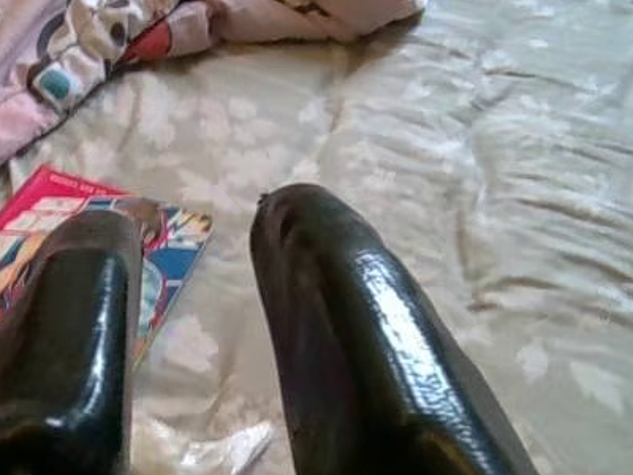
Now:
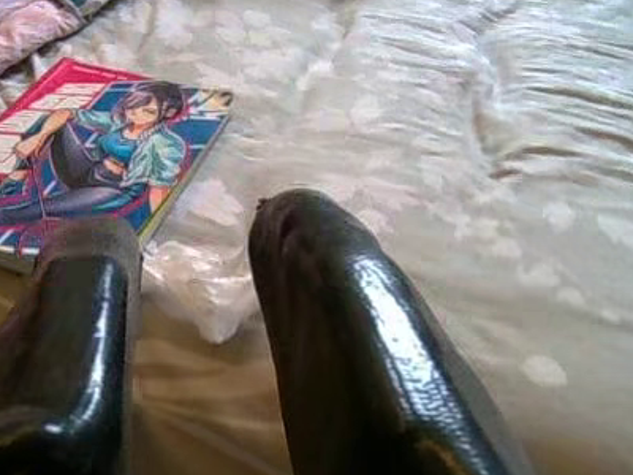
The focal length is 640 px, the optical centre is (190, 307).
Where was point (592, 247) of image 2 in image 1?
[564, 403]
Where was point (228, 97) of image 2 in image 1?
[207, 221]
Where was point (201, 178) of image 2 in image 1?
[177, 314]
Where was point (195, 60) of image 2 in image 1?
[177, 165]
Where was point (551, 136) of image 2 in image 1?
[531, 263]
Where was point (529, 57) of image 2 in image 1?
[516, 160]
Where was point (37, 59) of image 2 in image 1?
[14, 164]
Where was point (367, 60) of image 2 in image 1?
[353, 164]
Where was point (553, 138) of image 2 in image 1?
[533, 265]
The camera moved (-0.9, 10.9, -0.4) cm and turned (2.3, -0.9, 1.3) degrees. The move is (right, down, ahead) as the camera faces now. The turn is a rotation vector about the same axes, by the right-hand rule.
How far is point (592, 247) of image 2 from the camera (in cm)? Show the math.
Same point in image 1: (564, 403)
Lens distortion: small
Corrected for the turn = (564, 403) rotated by (-2.3, 0.9, -1.3) degrees = (583, 422)
Shift in y = 422 − 247 = 175 px
Pixels from centre = 422 − 307 = 115 px
Depth = (focal length × move down − pixels from centre × move ahead) / shift = (640 × 10.9 − 115 × (-0.4)) / 175 = (6976 − (-46)) / 175 = 7022 / 175 = 40.1 cm
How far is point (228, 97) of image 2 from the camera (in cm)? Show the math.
Same point in image 1: (207, 221)
Lens distortion: small
Corrected for the turn = (207, 221) rotated by (-2.3, 0.9, -1.3) degrees = (215, 247)
Shift in y = 247 − 97 = 150 px
Pixels from centre = 247 − 307 = -60 px
Depth = (focal length × move down − pixels from centre × move ahead) / shift = (640 × 10.9 − (-60) × (-0.4)) / 150 = (6976 − 24) / 150 = 6952 / 150 = 46.3 cm
